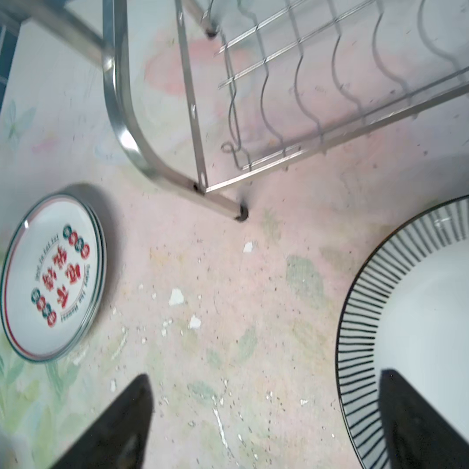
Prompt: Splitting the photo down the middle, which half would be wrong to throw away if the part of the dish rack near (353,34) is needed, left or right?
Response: Right.

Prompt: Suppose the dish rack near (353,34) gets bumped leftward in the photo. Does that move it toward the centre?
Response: Yes.

